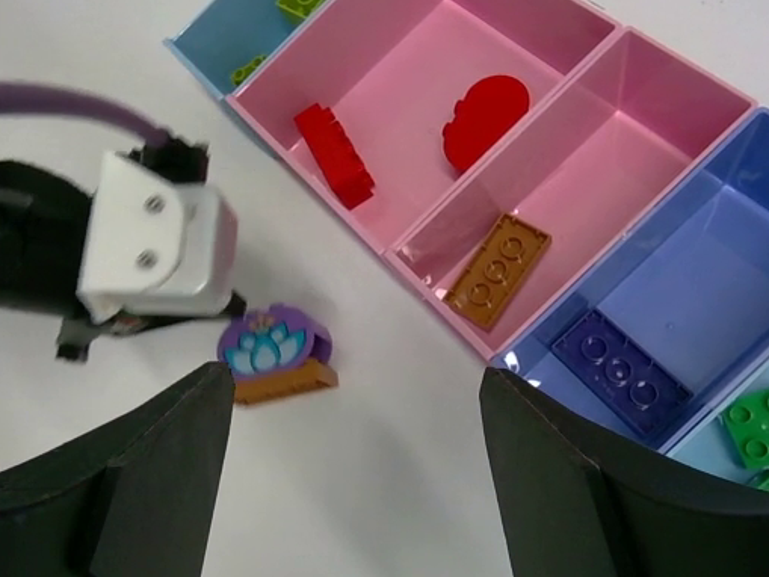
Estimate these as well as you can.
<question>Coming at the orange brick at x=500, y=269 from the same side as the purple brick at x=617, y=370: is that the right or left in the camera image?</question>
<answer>Right</answer>
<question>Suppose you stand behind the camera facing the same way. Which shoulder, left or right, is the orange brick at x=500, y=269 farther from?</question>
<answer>Left</answer>
